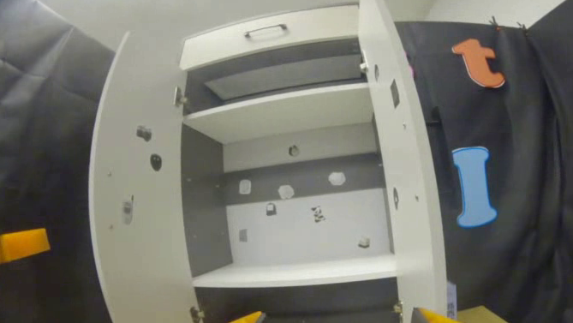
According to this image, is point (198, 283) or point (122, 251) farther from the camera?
point (198, 283)

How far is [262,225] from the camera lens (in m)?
0.869

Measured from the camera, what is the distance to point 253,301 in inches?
32.69

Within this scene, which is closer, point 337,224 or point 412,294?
point 412,294

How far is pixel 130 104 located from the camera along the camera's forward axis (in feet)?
1.604

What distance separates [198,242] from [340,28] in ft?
2.419

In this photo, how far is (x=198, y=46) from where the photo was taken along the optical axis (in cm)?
71.8

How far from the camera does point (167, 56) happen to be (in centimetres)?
64.0

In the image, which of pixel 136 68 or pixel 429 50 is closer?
pixel 136 68

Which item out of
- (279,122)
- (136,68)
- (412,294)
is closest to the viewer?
(412,294)

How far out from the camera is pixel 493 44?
85.3 centimetres

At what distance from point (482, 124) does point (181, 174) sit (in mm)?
989

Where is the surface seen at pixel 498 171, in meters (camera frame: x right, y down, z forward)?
(0.728, 0.012, 0.748)

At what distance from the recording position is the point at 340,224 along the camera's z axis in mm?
830

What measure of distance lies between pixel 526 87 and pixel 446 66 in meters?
0.353

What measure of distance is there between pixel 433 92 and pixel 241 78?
675mm

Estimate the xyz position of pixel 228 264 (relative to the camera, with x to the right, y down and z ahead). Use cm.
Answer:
(-19.6, 35.9, 80.3)

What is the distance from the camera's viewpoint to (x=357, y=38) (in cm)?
63.0

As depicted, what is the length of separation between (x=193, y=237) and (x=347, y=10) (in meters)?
0.805

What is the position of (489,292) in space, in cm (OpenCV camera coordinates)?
(71.6, 51.6, 67.0)

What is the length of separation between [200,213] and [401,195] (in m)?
0.537

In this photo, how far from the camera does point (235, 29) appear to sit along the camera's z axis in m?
0.709

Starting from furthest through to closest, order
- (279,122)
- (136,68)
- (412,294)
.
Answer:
(279,122)
(136,68)
(412,294)
